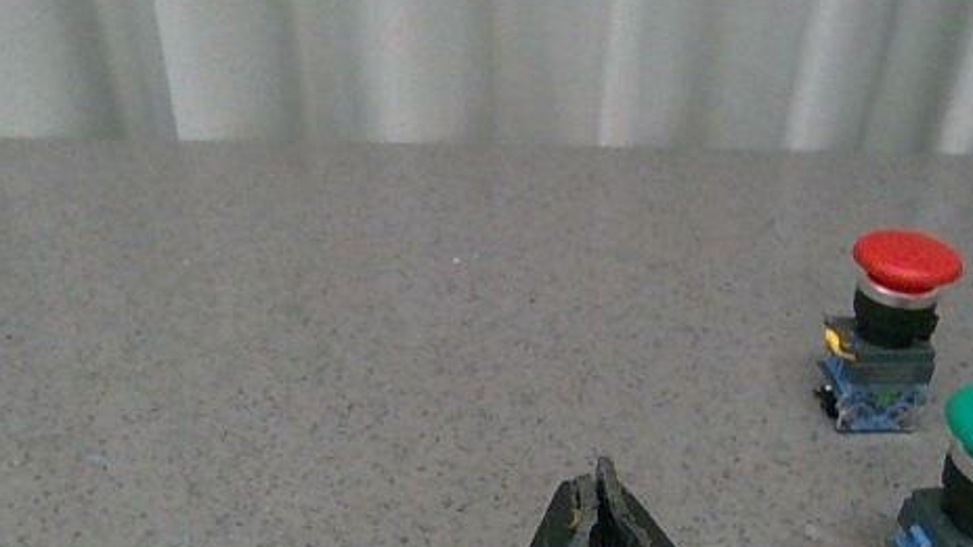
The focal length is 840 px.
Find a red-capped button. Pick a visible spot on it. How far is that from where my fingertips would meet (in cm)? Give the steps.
Where the fingertips would meet: pixel (585, 472), depth ~ 10.2 cm
Red-capped button: pixel (904, 260), depth ~ 30.3 cm
Forward = object depth - fingertip depth = 30.3 - 10.2 = 20.1 cm
Right of the fingertips ~ 13.7 cm
Down from the fingertips ~ -4.0 cm
Total distance = sqrt(forward**2 + right**2 + down**2) = sqrt(20.1**2 + 13.7**2 + (-4.0)**2) = 24.7 cm
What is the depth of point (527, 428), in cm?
33.3
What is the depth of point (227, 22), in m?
0.581
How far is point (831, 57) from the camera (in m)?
0.582
